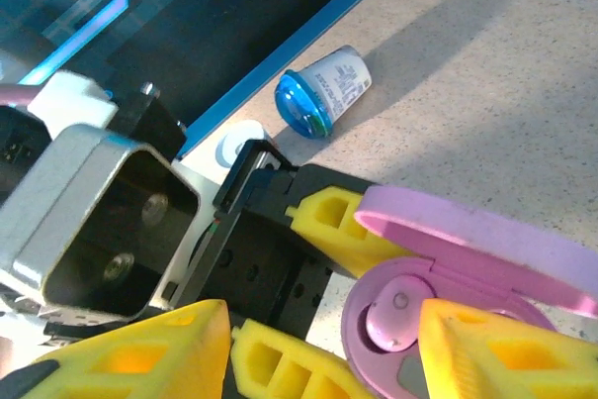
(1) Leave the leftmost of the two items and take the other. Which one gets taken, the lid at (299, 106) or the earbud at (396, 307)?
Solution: The earbud
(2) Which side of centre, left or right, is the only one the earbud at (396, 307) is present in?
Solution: Right
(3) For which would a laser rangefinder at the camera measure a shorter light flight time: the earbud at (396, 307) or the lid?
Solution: The earbud
